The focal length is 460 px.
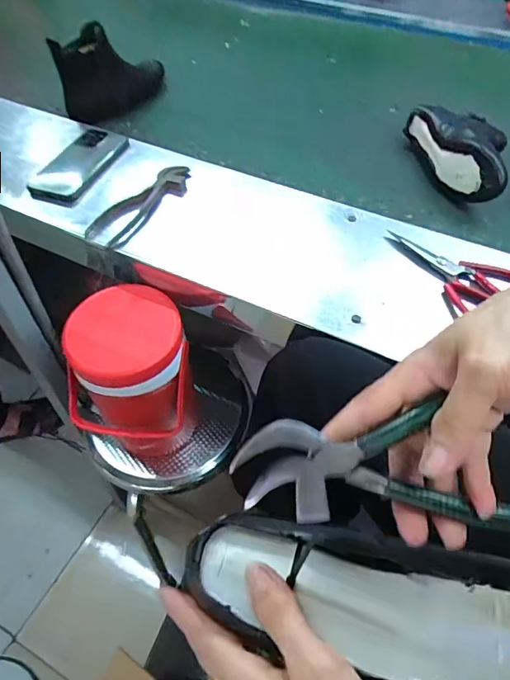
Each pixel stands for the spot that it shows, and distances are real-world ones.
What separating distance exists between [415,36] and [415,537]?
1249 millimetres

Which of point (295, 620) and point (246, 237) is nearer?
point (295, 620)

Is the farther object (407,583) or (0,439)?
(0,439)

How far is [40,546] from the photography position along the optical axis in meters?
1.118

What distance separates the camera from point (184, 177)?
68.7 cm

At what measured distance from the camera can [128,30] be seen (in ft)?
3.299

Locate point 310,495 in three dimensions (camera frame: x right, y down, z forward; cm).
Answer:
(3.0, 8.3, 24.7)

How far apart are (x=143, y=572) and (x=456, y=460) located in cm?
108.0

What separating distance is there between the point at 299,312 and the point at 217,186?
22.3cm

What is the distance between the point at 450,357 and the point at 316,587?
14.6cm

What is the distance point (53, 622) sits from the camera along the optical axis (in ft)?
3.340

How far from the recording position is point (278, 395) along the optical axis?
503 mm

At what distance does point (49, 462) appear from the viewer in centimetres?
121.4

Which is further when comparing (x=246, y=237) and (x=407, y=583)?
(x=246, y=237)

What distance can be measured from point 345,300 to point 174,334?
0.795 ft

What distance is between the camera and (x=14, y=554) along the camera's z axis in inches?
43.31

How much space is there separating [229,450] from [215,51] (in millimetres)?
894

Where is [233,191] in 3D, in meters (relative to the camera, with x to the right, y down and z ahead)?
(-0.032, -0.219, 0.681)

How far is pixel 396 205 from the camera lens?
0.716 meters

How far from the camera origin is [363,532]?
273 mm

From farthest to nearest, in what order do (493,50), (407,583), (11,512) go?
(11,512) > (493,50) > (407,583)

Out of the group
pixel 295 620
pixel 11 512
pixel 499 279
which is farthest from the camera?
pixel 11 512

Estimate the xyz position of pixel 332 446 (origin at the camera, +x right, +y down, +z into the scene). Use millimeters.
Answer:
(42, 57, 249)
